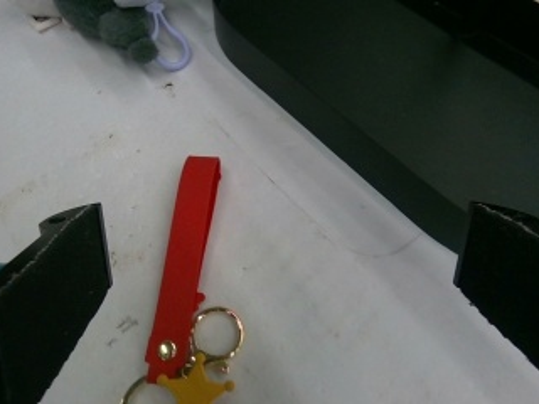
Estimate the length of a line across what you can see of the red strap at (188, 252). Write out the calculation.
Physical span ≈ 10.1 cm
Edge pixels: (165, 374), (207, 158)
Apparent span = √((207 - 165)² + (374 - 158)²) = 220 px
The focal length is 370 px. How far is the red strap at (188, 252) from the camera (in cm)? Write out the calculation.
Depth = focal length × physical span / apparent span = 370 × 10.1 / 220 = 17.0 cm
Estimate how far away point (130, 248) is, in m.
0.180
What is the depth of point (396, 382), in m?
0.150
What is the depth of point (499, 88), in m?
0.224
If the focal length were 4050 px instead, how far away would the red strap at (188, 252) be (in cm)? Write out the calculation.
Depth = focal length × physical span / apparent span = 4050 × 10.1 / 220 = 185.9 cm
